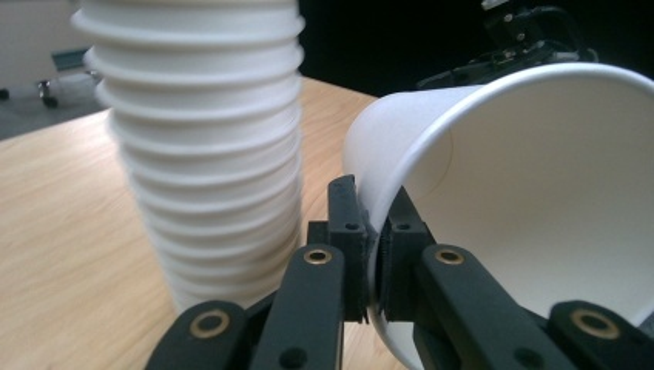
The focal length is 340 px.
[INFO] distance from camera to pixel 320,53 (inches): 44.8
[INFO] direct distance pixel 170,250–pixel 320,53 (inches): 42.8
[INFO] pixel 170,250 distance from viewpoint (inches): 6.4
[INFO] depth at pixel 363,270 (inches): 3.2
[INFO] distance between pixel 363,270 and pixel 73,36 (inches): 63.9
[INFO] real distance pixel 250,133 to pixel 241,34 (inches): 1.5
